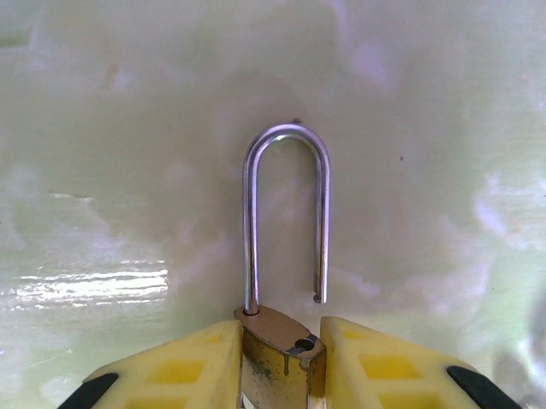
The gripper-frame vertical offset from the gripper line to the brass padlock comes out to 0.2 centimeters down.
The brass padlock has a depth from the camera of 8.4 centimeters.
